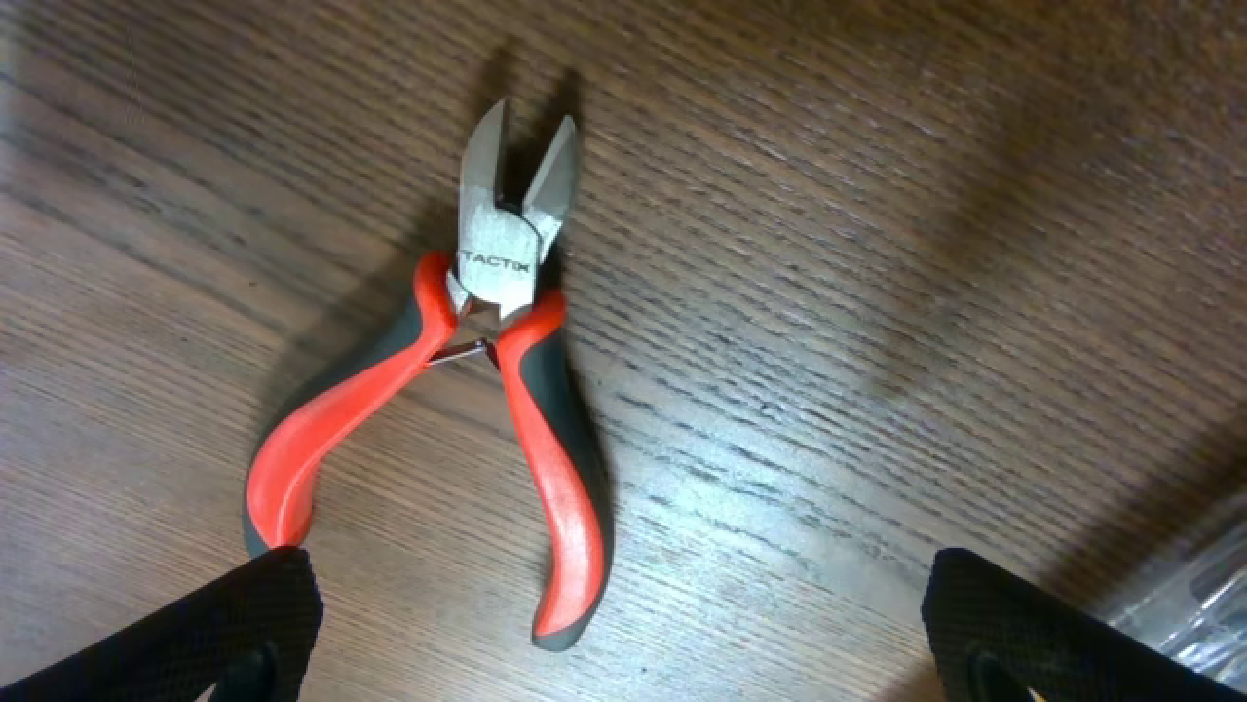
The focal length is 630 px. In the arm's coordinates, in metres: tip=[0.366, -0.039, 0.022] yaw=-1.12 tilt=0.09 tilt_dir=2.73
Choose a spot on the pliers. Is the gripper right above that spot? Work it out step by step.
Pliers: at (509, 234)
Going straight down, the gripper lands at: (629, 451)
Error right in the image ≈ -0.018 m
Error up in the image ≈ 0.046 m
Image right, in the arm's axes = (cos(yaw), sin(yaw)) = (cos(-1.12), sin(-1.12)) = (0.436, -0.900)
Image up, in the arm's axes = (-sin(yaw), cos(yaw)) = (0.900, 0.436)
Move = error right × image right + error up × image up = -0.018 × (0.436, -0.900) + 0.046 × (0.900, 0.436) = (0.034, 0.036) m
Goal = tip + move = (0.366, -0.039) + (0.034, 0.036) = (0.400, -0.003) m
Distance to move = √(0.034² + 0.036²) = 0.050 m
Lined up (within 0.02 m)? 0.050 ≥ 0.02, so no
